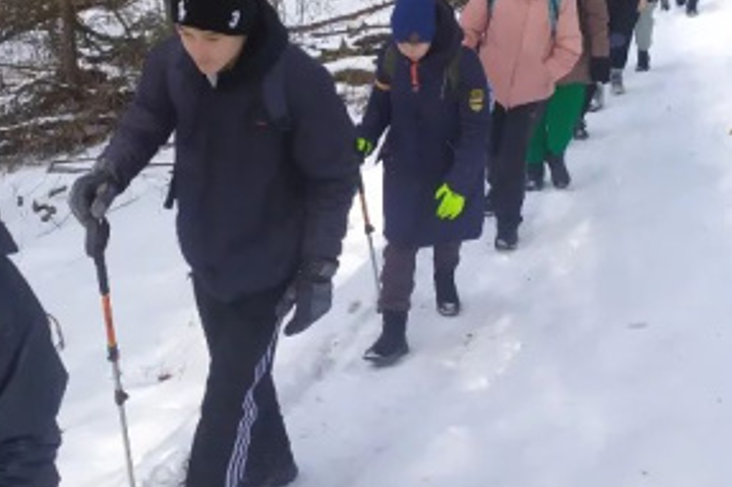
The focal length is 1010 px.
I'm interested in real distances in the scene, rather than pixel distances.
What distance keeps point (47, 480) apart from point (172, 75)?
1342 millimetres

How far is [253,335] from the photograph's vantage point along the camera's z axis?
10.7 ft

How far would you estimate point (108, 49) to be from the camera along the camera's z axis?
1278cm

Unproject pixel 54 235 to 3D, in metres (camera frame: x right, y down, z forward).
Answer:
(-2.73, -0.06, 8.66)

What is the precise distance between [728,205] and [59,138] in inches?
291

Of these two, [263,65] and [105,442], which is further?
[105,442]

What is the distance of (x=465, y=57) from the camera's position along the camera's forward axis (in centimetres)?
463

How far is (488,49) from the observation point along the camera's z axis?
229 inches

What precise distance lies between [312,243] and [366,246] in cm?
318

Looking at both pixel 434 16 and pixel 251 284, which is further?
pixel 434 16

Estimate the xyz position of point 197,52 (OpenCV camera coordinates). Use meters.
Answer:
(-0.50, -0.57, 2.93)

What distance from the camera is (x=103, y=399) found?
204 inches

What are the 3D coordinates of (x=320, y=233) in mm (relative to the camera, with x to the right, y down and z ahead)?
(-146, -34, 3159)

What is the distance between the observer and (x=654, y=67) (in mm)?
9575

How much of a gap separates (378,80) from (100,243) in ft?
5.81

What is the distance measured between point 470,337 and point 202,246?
2.07m

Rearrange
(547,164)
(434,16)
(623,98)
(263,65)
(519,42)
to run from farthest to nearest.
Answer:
(623,98) > (547,164) > (519,42) > (434,16) > (263,65)

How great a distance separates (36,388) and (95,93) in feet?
32.3

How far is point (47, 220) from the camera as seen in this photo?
909 cm

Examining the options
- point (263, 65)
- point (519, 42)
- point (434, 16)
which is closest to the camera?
point (263, 65)

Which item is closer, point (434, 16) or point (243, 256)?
point (243, 256)

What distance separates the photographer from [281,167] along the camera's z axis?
3117 mm

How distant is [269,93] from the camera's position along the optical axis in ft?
9.81
